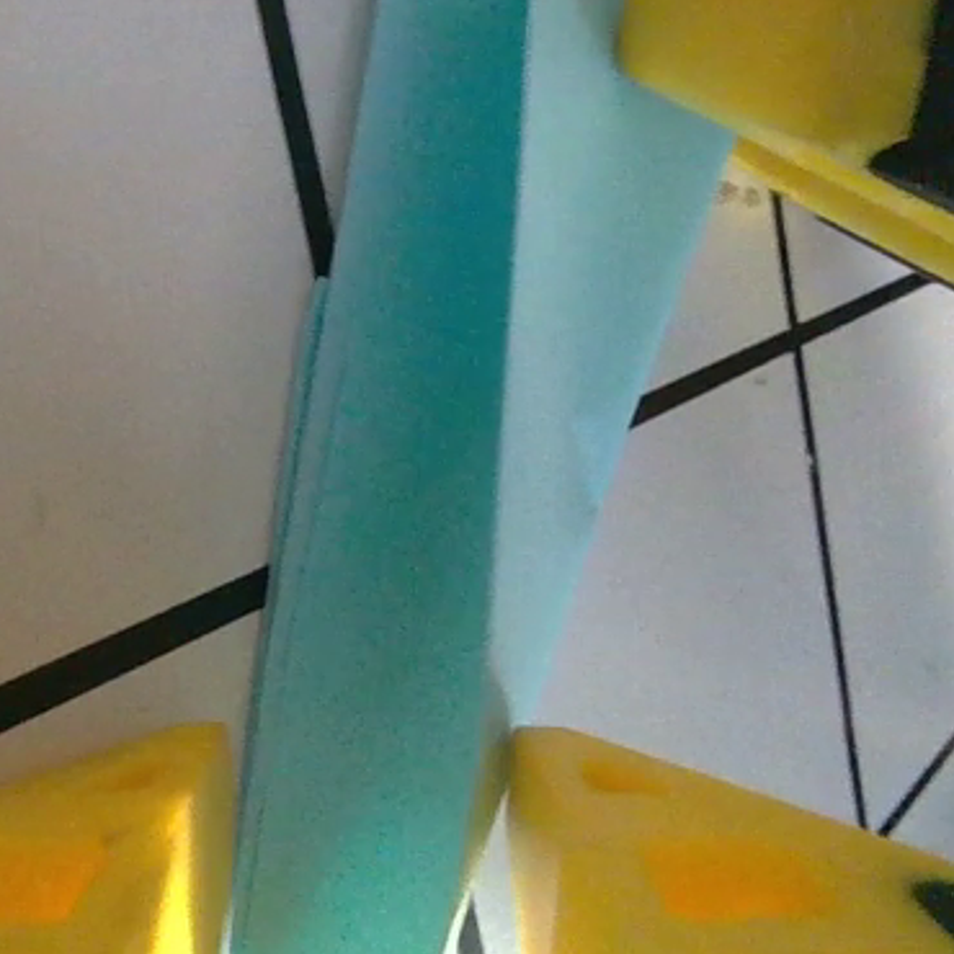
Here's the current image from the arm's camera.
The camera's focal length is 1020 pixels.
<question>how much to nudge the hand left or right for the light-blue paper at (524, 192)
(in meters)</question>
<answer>right: 0.018</answer>
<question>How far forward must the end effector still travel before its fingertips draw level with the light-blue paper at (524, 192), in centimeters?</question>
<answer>4.8</answer>
